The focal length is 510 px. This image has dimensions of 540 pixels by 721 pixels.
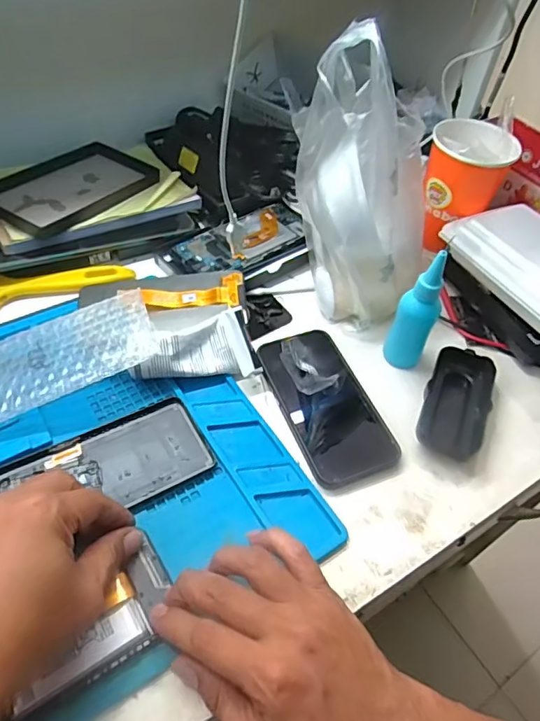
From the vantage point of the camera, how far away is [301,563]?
0.317 metres

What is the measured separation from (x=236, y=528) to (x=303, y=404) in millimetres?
478

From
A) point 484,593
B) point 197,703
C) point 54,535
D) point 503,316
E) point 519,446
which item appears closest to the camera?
point 54,535

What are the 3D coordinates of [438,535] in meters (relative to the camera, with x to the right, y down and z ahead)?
(0.127, 0.132, 0.386)

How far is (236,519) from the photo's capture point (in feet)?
1.237

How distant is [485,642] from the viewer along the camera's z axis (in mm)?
1005

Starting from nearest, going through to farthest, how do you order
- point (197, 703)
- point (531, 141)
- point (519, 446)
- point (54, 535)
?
point (54, 535) → point (197, 703) → point (519, 446) → point (531, 141)

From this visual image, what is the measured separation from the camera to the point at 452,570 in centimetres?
106.9

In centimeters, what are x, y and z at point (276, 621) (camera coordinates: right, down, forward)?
(0.4, 14.4, 28.1)

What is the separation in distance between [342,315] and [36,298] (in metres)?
0.299

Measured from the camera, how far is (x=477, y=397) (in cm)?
45.3

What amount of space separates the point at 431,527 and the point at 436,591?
0.779 meters

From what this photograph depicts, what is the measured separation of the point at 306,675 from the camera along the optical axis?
26.6 centimetres

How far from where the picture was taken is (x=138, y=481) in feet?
1.278

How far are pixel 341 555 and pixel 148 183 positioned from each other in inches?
17.62

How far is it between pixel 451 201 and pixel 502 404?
222mm

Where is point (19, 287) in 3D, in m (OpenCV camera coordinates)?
(-0.243, -0.071, 0.496)

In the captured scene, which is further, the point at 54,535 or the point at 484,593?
the point at 484,593

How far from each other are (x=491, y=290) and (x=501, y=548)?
979 millimetres

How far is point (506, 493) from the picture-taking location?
0.410m

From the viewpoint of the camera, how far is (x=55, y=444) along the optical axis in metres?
0.400

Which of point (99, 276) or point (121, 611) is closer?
point (121, 611)

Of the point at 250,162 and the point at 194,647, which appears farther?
the point at 250,162
